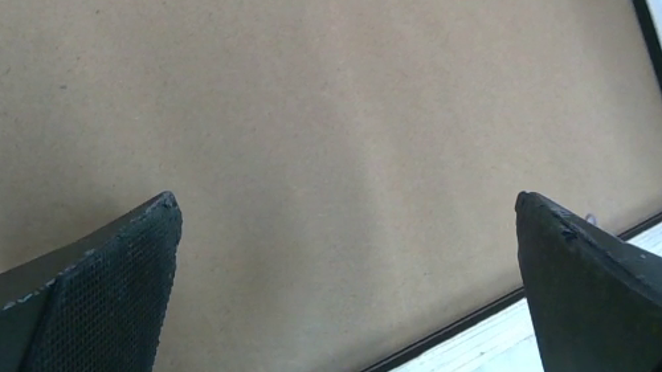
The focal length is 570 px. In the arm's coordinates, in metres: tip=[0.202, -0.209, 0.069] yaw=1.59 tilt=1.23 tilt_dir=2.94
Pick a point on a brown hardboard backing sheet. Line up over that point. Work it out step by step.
Brown hardboard backing sheet: at (282, 17)
Spot straight below the gripper: (265, 230)
Offset right in the picture ≈ 0.000 m
Offset up in the picture ≈ 0.078 m
Picture right, in the arm's axes = (cos(yaw), sin(yaw)) = (cos(1.59), sin(1.59)) = (-0.019, 1.000)
Picture up, in the arm's axes = (-sin(yaw), cos(yaw)) = (-1.000, -0.019)
Move = offset right * picture right + offset up * picture up = 0.000 * (-0.019, 1.000) + 0.078 * (-1.000, -0.019) = (-0.078, -0.001) m
New position = tip + move = (0.202, -0.209) + (-0.078, -0.001) = (0.124, -0.210) m
Distance to move = sqrt((-0.078)^2 + (-0.001)^2) = 0.078 m
Lined up before the move (within 0.02 m)? 0.078 >= 0.02, so no
